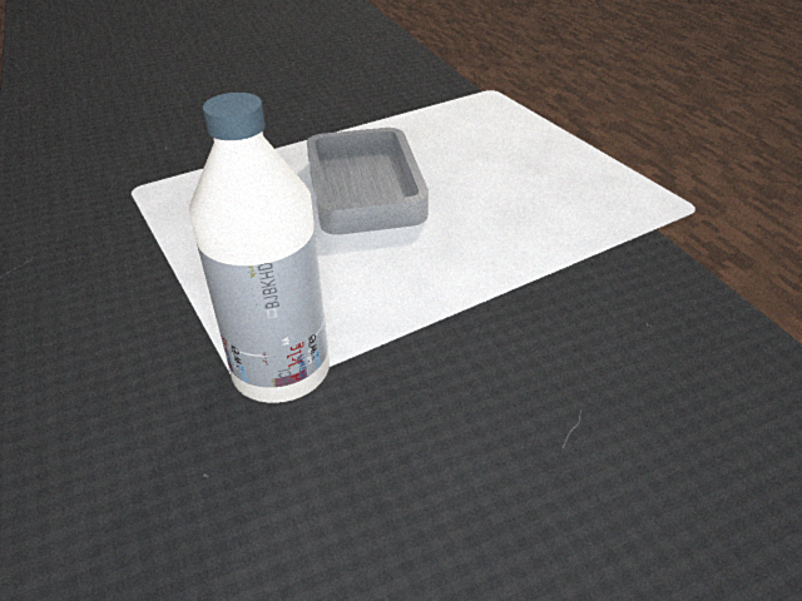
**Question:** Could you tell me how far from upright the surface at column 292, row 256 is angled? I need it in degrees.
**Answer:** 1

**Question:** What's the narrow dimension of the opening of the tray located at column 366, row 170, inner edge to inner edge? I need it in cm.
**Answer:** 8.3

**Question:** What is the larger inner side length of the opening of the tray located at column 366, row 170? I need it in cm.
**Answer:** 12.8

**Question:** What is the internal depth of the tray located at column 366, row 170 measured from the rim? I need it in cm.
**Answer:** 1.7

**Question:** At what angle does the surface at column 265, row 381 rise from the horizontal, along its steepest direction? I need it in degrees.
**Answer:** 90

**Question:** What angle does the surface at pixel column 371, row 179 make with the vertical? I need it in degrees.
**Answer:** 90

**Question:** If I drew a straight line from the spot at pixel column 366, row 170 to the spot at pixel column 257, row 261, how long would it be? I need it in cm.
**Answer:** 31.3

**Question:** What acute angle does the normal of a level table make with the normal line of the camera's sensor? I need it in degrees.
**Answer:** 49

